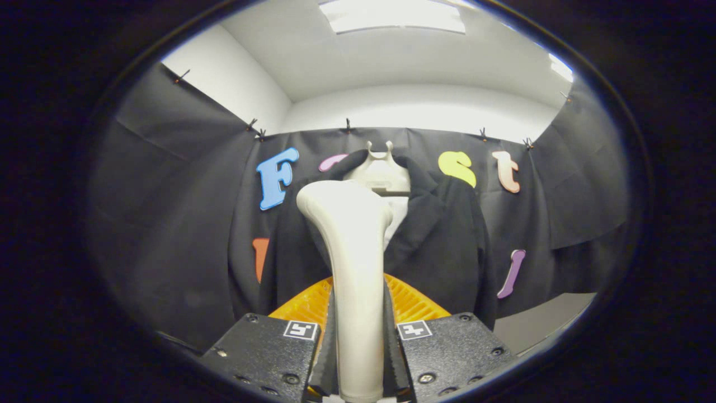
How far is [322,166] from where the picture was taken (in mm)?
871

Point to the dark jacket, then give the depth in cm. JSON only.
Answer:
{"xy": [442, 245], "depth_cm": 26.5}

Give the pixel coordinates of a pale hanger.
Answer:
(380,168)

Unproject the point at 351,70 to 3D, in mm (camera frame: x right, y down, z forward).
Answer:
(-120, -1573, 1335)

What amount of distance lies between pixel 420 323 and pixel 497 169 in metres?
0.998

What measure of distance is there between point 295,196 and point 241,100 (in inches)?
60.48

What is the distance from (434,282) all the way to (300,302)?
0.730 feet

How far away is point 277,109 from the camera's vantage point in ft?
5.097

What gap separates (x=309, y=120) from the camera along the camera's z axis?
153.3cm

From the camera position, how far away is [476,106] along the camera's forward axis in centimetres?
107.0

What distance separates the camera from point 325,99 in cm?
162.5

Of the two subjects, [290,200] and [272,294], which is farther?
[290,200]

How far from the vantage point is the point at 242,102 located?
1044 millimetres

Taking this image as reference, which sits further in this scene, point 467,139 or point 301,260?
point 467,139

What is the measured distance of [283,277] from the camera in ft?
0.903

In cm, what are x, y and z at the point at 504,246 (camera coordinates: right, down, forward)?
(67.1, 22.8, 63.2)

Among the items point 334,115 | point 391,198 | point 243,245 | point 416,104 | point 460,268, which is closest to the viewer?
point 460,268

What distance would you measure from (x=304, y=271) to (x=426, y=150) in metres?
0.853

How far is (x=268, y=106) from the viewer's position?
55.18 inches
